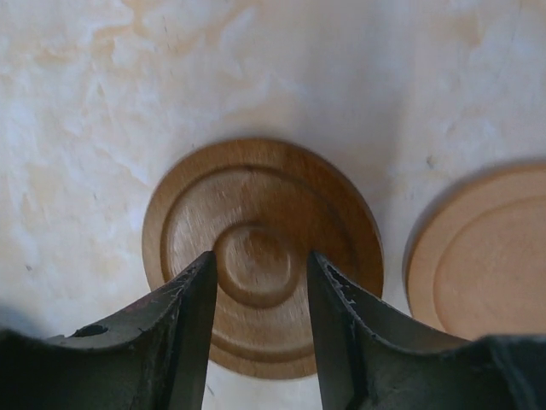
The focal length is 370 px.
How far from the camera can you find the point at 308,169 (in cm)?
14.5

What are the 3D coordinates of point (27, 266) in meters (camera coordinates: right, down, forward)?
(-0.146, 0.037, 0.217)

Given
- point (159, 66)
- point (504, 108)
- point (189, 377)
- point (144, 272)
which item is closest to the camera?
point (189, 377)

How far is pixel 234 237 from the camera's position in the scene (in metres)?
0.164

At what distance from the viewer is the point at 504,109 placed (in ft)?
0.411

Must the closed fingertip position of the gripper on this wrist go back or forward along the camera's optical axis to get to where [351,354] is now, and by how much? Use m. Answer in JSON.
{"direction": "back", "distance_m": 0.076}

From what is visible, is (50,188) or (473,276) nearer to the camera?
(473,276)

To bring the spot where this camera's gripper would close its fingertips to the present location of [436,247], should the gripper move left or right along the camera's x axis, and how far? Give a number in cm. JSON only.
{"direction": "right", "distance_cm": 6.5}

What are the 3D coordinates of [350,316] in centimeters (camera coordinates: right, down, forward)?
(1.8, 2.5, 8.4)

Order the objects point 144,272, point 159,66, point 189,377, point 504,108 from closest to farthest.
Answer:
point 189,377 → point 504,108 → point 159,66 → point 144,272

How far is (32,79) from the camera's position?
0.184m

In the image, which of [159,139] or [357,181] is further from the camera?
[159,139]

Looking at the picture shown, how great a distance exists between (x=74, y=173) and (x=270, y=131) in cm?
10.9

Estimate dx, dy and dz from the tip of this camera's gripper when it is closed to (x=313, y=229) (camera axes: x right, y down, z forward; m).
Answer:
(0.021, -0.012, 0.002)

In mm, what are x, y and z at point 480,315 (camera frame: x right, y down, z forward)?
(78, 42, 137)

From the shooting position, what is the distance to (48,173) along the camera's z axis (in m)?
0.196

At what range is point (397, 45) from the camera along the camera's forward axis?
0.131m

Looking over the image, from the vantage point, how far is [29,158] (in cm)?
19.7

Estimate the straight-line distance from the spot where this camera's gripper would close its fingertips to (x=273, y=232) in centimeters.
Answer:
1.4

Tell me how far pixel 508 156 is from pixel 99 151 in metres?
0.177

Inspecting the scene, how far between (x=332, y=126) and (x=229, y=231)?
6.3 cm

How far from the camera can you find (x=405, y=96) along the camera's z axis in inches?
5.27

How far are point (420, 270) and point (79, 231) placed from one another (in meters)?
0.171

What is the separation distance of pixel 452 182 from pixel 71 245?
19.2 centimetres

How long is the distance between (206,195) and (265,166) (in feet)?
0.099

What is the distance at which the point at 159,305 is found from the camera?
90 mm

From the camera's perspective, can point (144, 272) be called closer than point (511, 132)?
No
